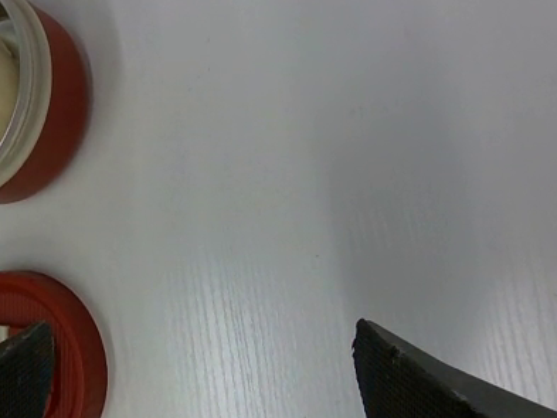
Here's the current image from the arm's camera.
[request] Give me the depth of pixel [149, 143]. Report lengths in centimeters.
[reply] roughly 29.0 centimeters
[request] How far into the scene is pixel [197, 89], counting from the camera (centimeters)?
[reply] roughly 28.5 centimeters
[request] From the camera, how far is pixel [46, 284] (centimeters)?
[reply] roughly 28.6 centimeters
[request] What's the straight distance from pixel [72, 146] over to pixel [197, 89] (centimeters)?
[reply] roughly 7.5 centimeters
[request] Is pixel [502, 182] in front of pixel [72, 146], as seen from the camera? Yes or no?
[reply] yes
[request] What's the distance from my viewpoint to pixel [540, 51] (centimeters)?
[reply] roughly 24.6 centimeters
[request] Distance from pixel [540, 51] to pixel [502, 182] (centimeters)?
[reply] roughly 5.5 centimeters
